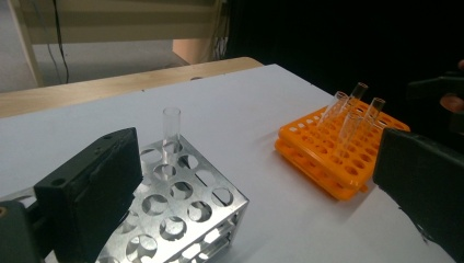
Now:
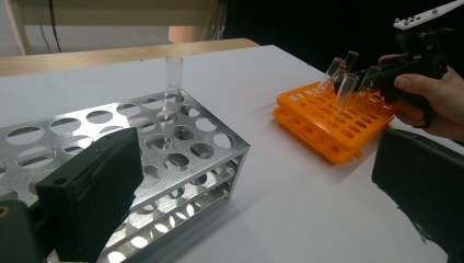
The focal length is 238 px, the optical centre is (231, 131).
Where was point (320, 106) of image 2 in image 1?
[322, 139]
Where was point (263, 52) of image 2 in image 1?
[265, 72]
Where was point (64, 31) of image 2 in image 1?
[70, 46]
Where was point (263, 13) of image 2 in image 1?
[265, 26]
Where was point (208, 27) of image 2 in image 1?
[211, 39]
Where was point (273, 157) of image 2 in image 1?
[275, 194]
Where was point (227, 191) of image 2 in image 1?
[228, 240]
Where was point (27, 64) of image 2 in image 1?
[31, 99]
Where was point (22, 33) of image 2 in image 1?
[30, 52]
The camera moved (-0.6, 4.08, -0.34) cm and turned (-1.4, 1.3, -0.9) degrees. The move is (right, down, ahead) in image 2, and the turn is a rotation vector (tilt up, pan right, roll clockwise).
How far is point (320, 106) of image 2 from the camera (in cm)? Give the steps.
Same point in image 1: (322, 139)
Lens distortion: small
Without the rotation = (322, 139) rotated by (1.4, -1.3, 0.9) degrees = (316, 135)
Shift in y = 135 - 106 = 29 px
Pixels from centre = 135 - 131 = 4 px
Depth = (focal length * move down - pixels from centre * move ahead) / shift = (238 * 4.08 - 4 * (-0.34)) / 29 = (971.04 - (-1.36)) / 29 = 972.4 / 29 = 33.5 cm
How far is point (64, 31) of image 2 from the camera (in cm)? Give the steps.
Same point in image 1: (70, 46)
Lens distortion: small
Without the rotation = (70, 46) rotated by (1.4, -1.3, 0.9) degrees = (62, 35)
Shift in y = 35 - 31 = 4 px, too small to triangulate
Depth by eye ≈ 196.2 cm
